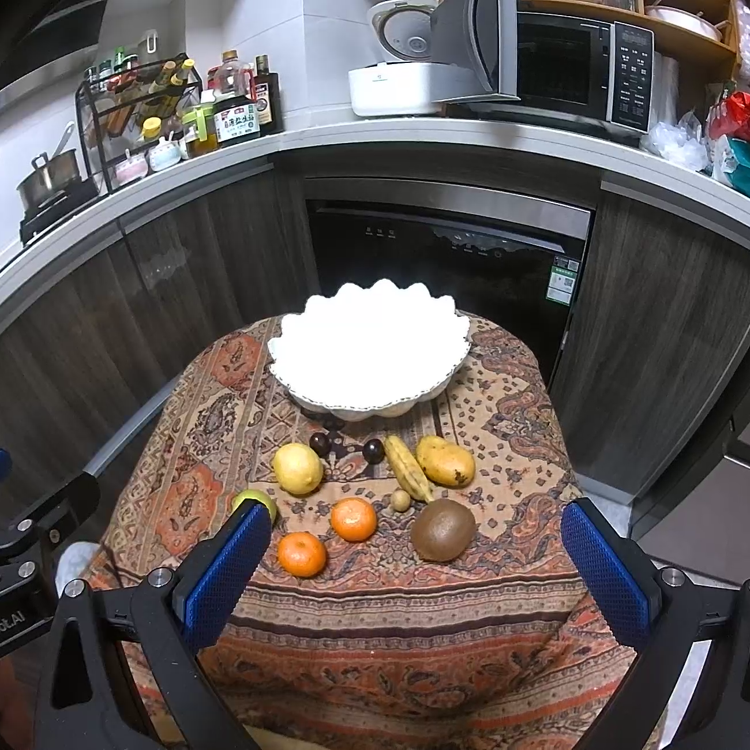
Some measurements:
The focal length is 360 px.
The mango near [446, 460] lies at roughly 38.0 centimetres from the camera.
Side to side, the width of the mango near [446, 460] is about 4.9 centimetres.
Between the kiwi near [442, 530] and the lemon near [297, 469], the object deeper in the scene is the lemon.
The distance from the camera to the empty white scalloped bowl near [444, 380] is 41.9 centimetres.
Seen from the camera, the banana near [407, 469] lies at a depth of 38.3 centimetres.
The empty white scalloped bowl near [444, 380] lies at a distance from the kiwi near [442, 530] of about 17.8 centimetres.
